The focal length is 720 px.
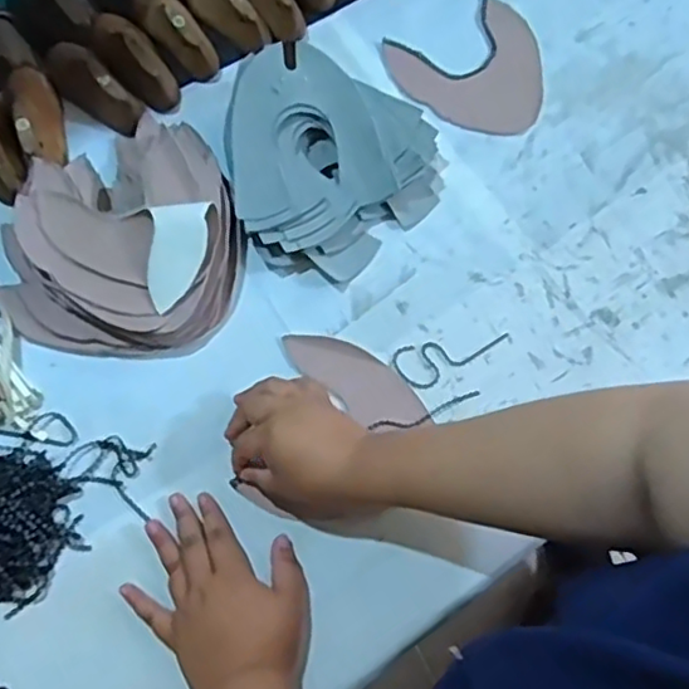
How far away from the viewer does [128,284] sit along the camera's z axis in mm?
651

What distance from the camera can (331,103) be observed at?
699 mm

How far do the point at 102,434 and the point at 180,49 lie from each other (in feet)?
1.314

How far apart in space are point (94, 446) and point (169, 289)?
15.3cm

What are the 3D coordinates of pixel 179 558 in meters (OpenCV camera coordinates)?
(-0.134, 0.175, 0.606)

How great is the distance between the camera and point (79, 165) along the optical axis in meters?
0.722

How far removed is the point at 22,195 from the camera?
2.277 feet

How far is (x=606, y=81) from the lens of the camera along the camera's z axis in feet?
2.546

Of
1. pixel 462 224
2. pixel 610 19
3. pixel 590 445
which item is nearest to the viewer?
pixel 590 445

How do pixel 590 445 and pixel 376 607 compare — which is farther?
pixel 376 607

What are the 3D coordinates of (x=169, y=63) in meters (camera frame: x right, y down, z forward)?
(-0.188, -0.302, 0.781)

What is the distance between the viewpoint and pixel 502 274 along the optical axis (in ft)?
2.298

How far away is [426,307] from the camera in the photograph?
0.688m

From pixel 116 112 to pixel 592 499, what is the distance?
0.589 meters

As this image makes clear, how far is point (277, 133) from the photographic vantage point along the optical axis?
68.8 cm

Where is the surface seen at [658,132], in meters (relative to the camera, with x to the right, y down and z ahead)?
(0.335, -0.226, 0.751)

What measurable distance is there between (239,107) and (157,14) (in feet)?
0.539

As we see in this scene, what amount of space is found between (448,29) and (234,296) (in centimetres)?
39.8

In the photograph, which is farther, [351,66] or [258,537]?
[351,66]

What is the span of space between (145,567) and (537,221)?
1.593 ft

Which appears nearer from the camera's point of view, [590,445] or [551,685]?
[551,685]

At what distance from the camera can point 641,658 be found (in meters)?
0.271

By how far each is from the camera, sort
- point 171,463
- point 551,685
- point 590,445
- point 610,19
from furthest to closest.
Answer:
1. point 610,19
2. point 171,463
3. point 590,445
4. point 551,685
